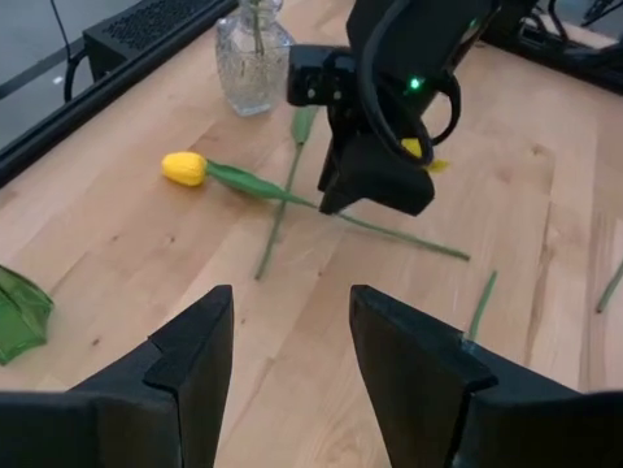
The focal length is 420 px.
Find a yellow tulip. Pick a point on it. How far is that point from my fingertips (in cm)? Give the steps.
Where the fingertips would meet: at (292, 311), depth ≈ 11.0 cm
Yellow tulip: at (182, 168), depth ≈ 40.6 cm
Forward = object depth − fingertip depth = 40.6 − 11.0 = 29.6 cm
Right of the fingertips ≈ -7.9 cm
Down from the fingertips ≈ -8.6 cm
Total distance = √(forward² + right² + down²) = √(29.6² + (-7.9)² + (-8.6)²) = 31.8 cm
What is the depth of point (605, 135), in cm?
56.1
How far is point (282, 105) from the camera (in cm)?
51.4
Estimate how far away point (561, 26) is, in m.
0.641
